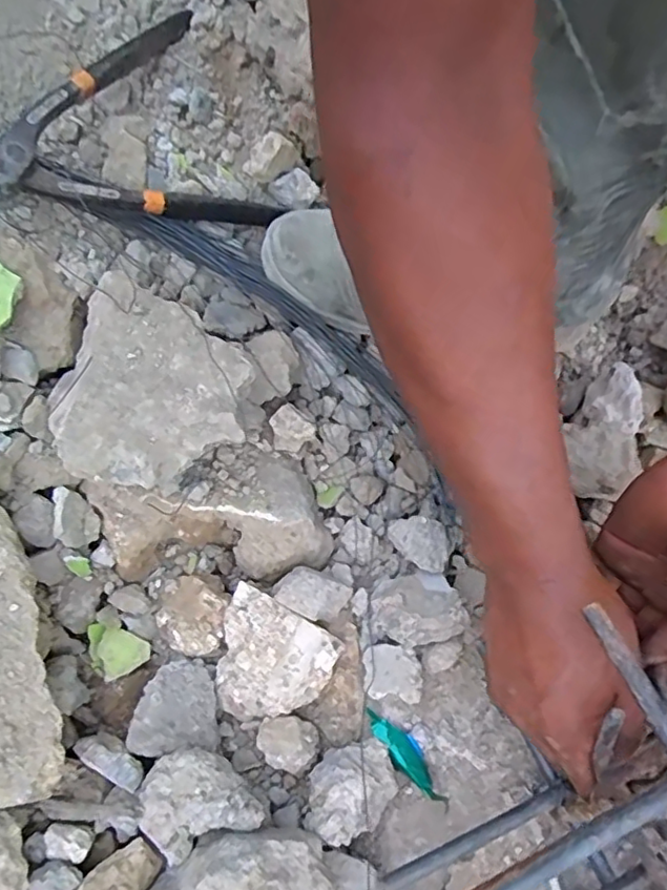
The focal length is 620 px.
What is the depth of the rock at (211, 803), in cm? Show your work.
Edge pixels: (140, 831), (247, 783)
Actual size ≈ 6.8 cm
Apparent size = √((247 - 140)² + (831 - 783)²) = 117 px
Depth = focal length · actual size / apparent size = 620 · 6.8 / 117 = 36.0 cm
